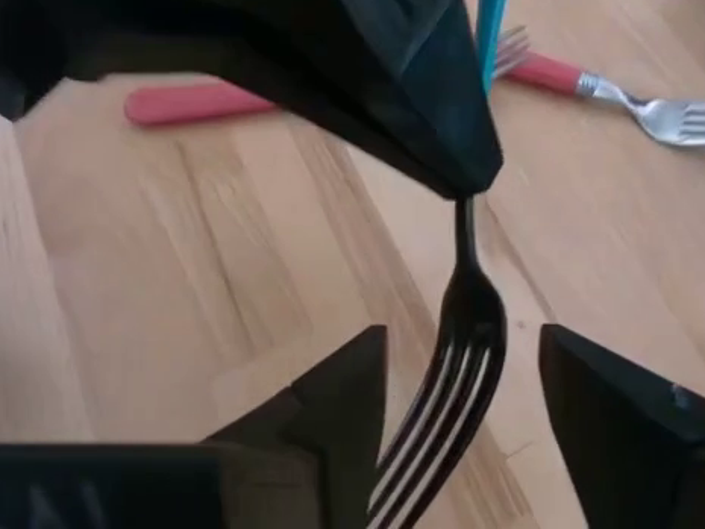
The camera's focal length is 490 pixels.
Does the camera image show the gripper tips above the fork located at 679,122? No.
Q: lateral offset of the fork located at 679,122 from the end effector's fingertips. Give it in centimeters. 11.7 cm right to line up with the fork located at 679,122.
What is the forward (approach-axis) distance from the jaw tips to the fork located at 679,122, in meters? Approximately 0.149 m.
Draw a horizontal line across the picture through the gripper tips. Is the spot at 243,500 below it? Yes.
